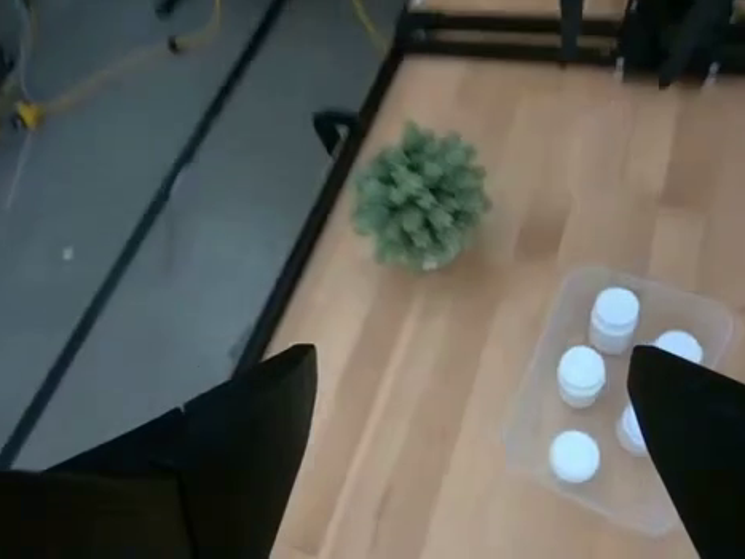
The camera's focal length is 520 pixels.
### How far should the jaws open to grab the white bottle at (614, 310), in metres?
About 0.039 metres.

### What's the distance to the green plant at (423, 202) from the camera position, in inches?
Roughly 19.5 inches from the viewpoint.

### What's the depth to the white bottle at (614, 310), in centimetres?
It's roughly 45.6 centimetres from the lens.

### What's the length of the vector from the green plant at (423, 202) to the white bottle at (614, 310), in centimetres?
That's roughly 20.0 centimetres.

